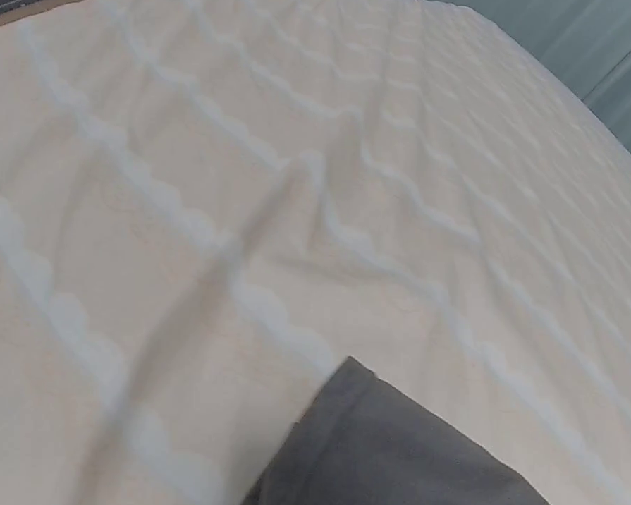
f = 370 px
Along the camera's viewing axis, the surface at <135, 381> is 14.3cm out.
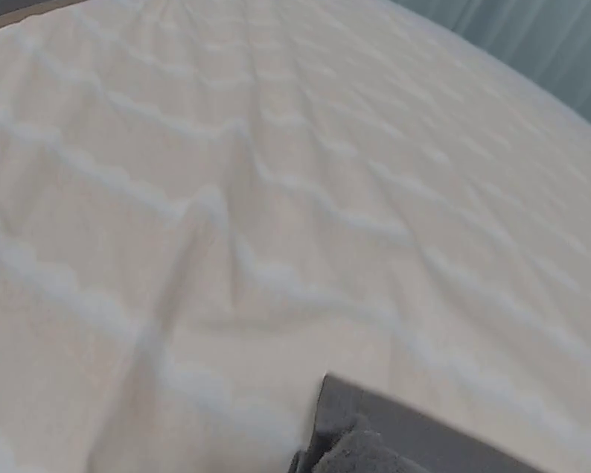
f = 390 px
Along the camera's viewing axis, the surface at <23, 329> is 14.5cm out.
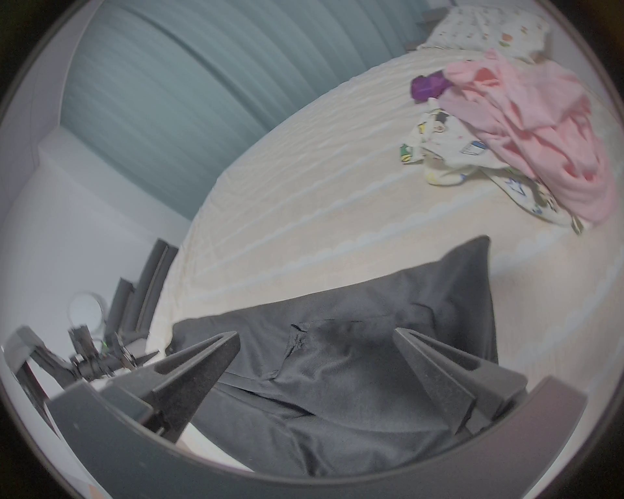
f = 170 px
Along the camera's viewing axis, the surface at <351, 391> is 10.8cm out.
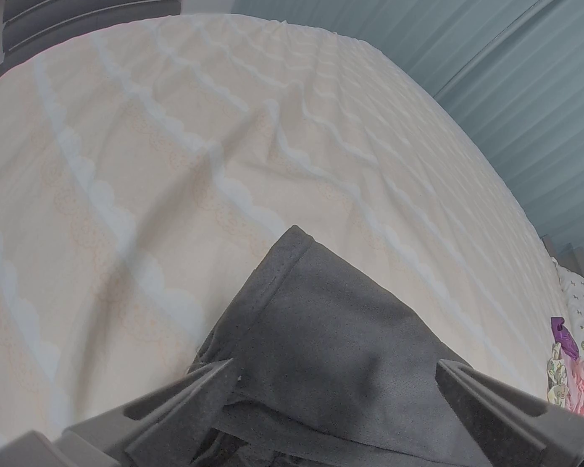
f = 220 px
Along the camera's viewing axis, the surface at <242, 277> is 12.8cm out.
